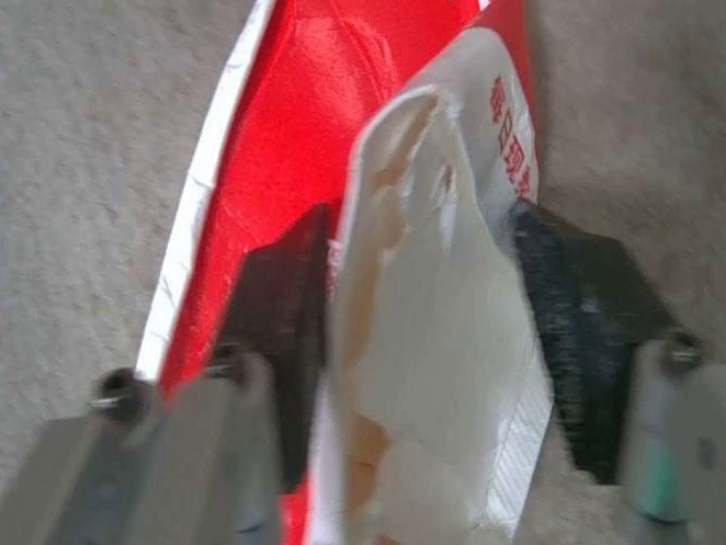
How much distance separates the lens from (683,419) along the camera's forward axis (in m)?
0.077

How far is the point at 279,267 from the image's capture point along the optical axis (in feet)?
0.356

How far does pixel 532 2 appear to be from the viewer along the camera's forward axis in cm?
19.6

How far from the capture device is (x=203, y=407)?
0.251 feet

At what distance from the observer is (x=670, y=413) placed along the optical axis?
0.262ft

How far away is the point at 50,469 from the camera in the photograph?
73mm

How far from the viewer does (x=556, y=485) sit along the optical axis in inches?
7.87

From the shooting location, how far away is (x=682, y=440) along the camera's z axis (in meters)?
0.077
